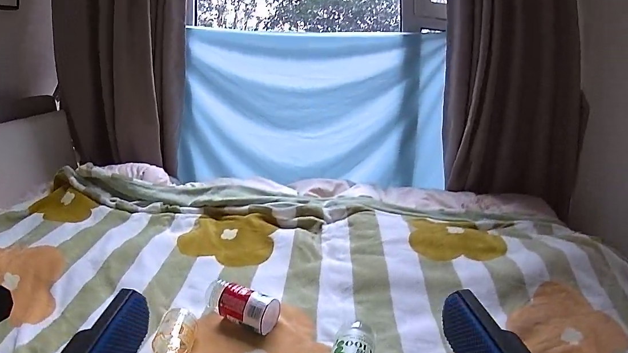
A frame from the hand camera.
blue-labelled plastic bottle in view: No
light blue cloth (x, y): column 313, row 106
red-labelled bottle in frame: Yes
